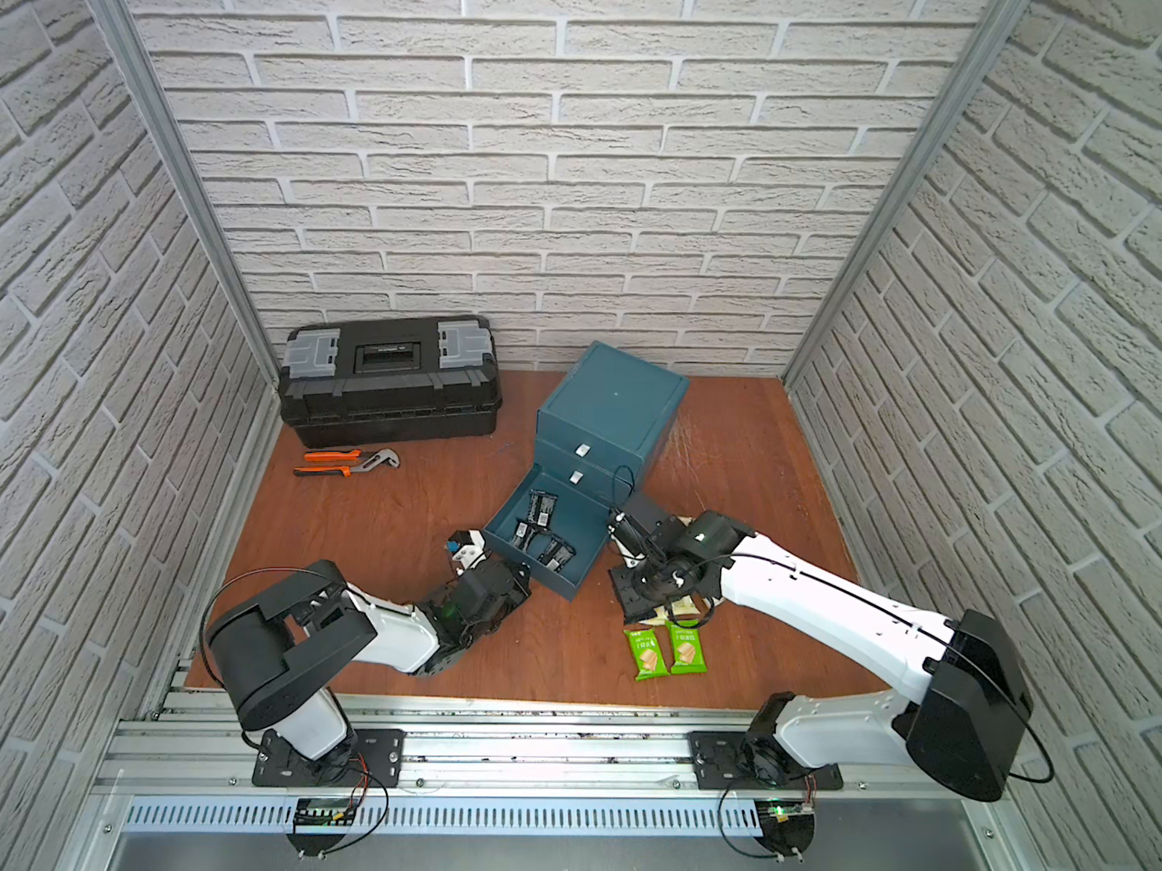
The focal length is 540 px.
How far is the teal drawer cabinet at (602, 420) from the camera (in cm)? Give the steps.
True span ≈ 24.5 cm
Edge pixels: (572, 483), (632, 357)
Span in the image = √((632 − 572)² + (483 − 357)²) = 140 px
Distance from the camera = focal length × true span / span in the image = 540 × 24.5 / 140 = 94.5 cm
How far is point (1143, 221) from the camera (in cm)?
56.7
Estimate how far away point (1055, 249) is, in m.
0.661
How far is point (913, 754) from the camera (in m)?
0.458
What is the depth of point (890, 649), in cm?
44.5
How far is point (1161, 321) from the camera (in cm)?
54.9
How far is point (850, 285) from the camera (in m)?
1.041
